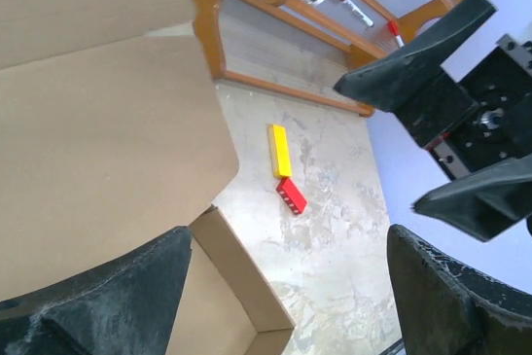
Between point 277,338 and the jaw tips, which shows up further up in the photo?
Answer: the jaw tips
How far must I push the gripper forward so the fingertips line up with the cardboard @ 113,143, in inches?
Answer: around 5.8 inches
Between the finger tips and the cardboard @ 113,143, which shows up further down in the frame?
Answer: the finger tips
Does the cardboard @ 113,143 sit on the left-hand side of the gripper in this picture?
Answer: yes
